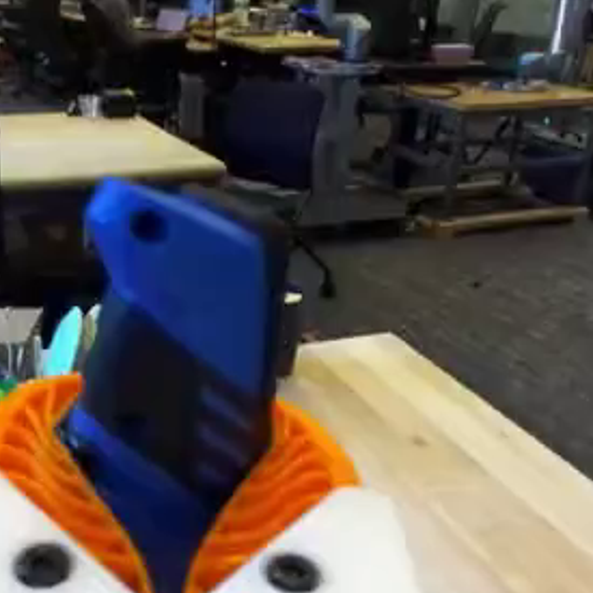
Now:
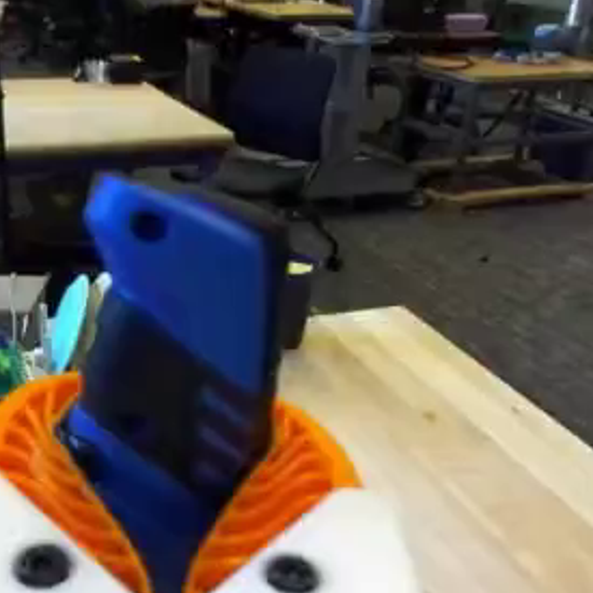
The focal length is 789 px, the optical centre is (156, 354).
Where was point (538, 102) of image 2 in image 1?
[525, 128]
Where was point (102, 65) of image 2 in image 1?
[96, 100]
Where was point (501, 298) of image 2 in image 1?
[494, 322]
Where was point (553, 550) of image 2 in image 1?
[540, 573]
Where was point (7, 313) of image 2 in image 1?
[2, 346]
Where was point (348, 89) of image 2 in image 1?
[338, 119]
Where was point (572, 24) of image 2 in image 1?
[557, 52]
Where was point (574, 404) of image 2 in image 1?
[569, 427]
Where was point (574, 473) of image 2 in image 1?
[561, 495]
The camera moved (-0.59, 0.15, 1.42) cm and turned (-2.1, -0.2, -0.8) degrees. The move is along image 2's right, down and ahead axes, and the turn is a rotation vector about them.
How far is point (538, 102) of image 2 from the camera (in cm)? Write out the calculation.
In image 1: (525, 128)
Lens distortion: small
With the camera's turn undone = (525, 128) rotated by (2.1, 0.2, 0.8) degrees = (536, 101)
Parallax in x = 536 - 538 = -2 px, too small to triangulate
Depth by eye ≈ 493.9 cm
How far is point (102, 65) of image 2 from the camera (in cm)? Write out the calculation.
In image 1: (96, 100)
Lens distortion: small
With the camera's turn undone = (96, 100) rotated by (2.1, 0.2, 0.8) degrees = (102, 67)
Parallax in y = 67 - 65 = 2 px, too small to triangulate
Depth by eye ≈ 314.9 cm
